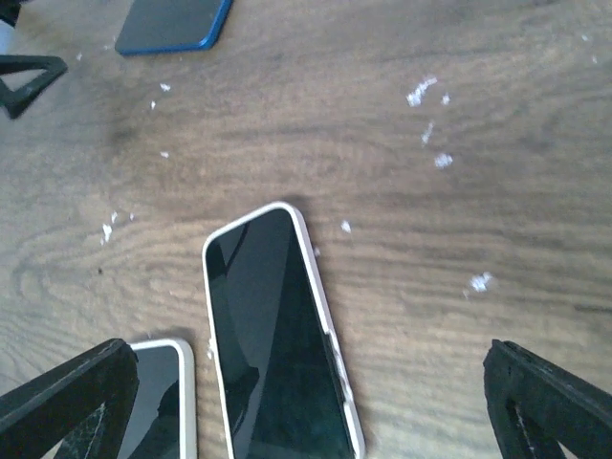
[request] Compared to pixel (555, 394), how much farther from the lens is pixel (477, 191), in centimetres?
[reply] roughly 12 cm
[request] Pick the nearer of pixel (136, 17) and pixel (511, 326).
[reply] pixel (511, 326)
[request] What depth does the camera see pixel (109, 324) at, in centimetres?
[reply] roughly 30 cm
